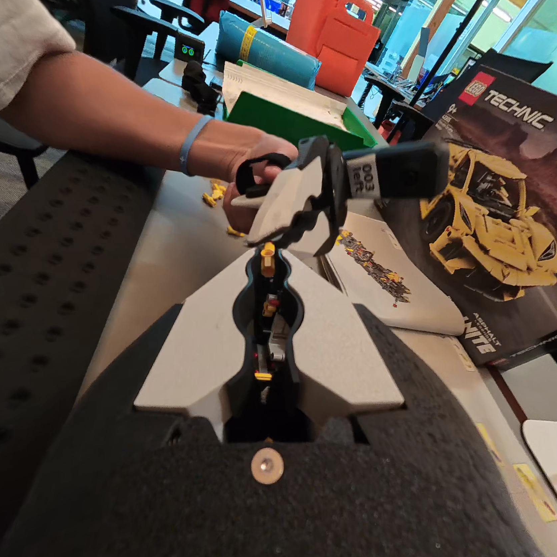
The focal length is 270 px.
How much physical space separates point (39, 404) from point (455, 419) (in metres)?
0.21

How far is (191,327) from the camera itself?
0.279 ft

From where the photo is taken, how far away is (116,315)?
22.9 cm

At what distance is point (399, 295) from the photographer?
37.6cm

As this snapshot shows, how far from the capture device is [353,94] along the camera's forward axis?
14.232 feet

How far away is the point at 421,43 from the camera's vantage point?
9.482 ft

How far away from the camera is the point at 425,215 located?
0.47 m

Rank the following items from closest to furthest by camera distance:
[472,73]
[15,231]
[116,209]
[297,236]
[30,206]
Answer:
[297,236] → [15,231] → [30,206] → [116,209] → [472,73]

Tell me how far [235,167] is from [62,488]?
0.28 meters

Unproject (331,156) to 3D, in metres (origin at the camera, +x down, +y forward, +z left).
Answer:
(-0.099, 0.221, -0.042)

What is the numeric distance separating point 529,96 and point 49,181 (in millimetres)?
579

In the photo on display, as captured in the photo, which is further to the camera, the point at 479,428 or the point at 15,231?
the point at 479,428

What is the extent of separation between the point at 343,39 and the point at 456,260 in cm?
121.4

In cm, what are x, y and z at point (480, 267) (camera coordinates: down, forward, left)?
(-1.6, 37.6, -27.6)

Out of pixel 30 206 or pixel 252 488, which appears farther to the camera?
pixel 30 206

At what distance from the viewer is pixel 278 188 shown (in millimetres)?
168

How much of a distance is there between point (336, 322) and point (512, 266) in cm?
37.3

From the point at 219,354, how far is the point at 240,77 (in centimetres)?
68.5

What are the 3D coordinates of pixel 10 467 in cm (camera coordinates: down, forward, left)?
(9.9, 13.7, 14.0)

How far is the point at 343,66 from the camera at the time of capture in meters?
1.21

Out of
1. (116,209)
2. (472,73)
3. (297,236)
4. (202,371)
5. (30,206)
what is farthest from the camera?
(472,73)

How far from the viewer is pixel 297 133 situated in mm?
508
